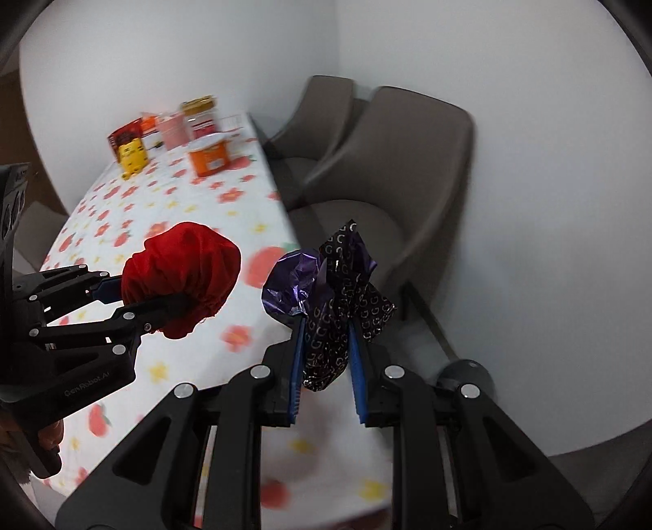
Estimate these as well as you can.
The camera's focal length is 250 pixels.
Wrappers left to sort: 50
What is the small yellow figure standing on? The patterned tablecloth on the table
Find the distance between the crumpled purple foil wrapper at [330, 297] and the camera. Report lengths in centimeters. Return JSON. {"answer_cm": 10.8}
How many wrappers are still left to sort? There are 50 wrappers left to sort.
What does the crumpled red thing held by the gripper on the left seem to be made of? Red fabric
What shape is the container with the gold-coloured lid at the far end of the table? It is roughly cylindrical, like a jar.
